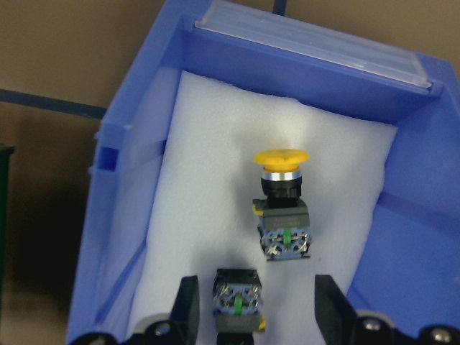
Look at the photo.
Q: how about the yellow-capped button seen at (280, 159), up or down from the gripper axis in the gripper cam?
A: Up.
Q: Sideways, where's the yellow-capped button seen at (280, 159) compared to the fingertips in millimetres?
A: 22mm right.
Q: Tell me the along-axis distance from the gripper's tips to the yellow-capped button seen at (280, 159). (Unit: millimetres)
A: Approx. 79mm.
